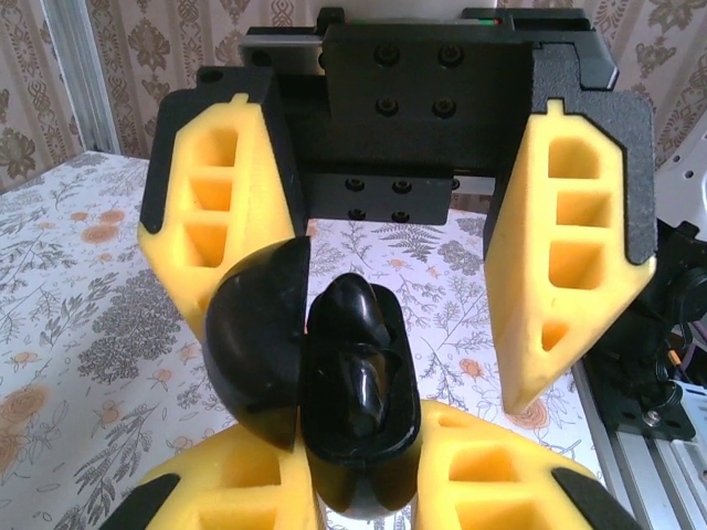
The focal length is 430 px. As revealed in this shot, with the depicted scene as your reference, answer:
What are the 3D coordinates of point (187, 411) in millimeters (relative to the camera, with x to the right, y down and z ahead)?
(-131, 112, 329)

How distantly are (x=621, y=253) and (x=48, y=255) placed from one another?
1.794 ft

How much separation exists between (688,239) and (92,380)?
0.472m

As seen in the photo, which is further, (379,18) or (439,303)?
(439,303)

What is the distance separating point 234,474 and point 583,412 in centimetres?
37.6

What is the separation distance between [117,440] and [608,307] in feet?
1.096

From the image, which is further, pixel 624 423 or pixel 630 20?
pixel 630 20

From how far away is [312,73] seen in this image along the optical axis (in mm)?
125

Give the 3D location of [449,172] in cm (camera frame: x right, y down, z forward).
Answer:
(3.0, -3.0, 13.8)

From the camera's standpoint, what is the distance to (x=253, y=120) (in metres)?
0.101

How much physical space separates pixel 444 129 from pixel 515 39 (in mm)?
29

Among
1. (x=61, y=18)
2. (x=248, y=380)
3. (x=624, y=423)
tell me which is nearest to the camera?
(x=248, y=380)

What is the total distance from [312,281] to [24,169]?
49.4cm

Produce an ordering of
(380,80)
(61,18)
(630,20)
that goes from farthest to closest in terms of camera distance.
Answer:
(61,18), (630,20), (380,80)

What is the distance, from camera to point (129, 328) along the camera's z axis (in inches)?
15.43

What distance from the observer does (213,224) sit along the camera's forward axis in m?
0.095

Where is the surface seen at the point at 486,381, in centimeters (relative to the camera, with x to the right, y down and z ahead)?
(11.5, 10.3, 38.0)

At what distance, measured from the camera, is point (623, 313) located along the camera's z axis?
1.254ft

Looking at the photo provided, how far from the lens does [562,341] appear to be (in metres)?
0.082

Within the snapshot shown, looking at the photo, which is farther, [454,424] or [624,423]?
[624,423]

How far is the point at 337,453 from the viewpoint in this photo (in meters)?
0.064

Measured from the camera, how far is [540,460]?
6.4 cm

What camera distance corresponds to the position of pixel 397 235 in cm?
56.9
